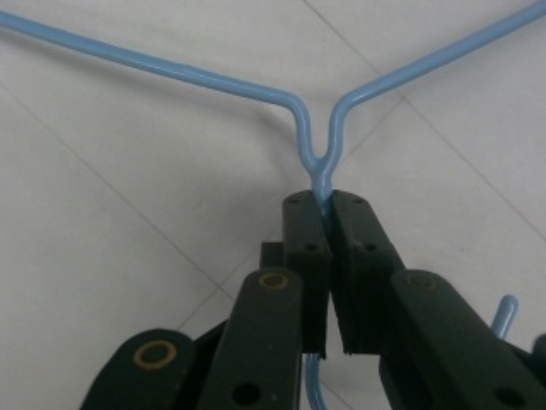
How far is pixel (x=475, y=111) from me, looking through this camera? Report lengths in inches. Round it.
About 5 inches from the camera.
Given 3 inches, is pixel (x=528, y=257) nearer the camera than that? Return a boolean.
False
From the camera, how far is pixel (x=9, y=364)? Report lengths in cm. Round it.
Close to 14 centimetres.
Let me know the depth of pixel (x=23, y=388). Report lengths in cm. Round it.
15 centimetres or so.
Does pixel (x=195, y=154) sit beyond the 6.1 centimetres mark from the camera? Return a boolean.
True
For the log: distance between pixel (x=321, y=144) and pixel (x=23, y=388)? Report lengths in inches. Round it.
Looks like 6 inches.
